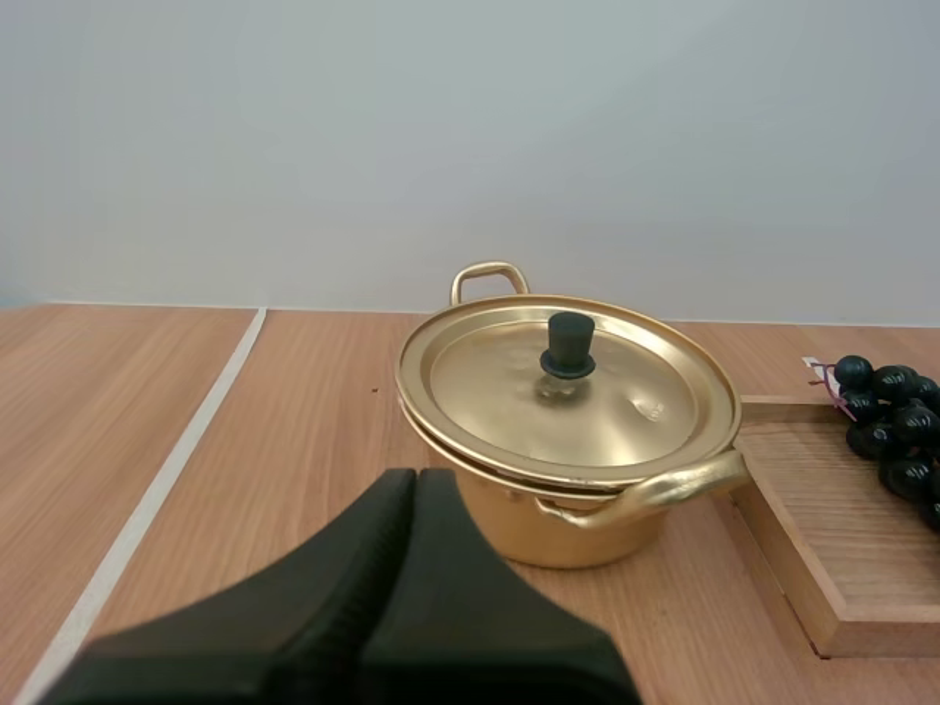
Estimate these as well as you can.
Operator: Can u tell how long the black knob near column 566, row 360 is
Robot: about 3.2 cm
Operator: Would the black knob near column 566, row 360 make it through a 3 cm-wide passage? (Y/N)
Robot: Y
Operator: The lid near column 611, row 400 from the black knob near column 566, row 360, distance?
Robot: about 2.9 cm
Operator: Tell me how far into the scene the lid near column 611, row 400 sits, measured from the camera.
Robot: about 26.8 cm
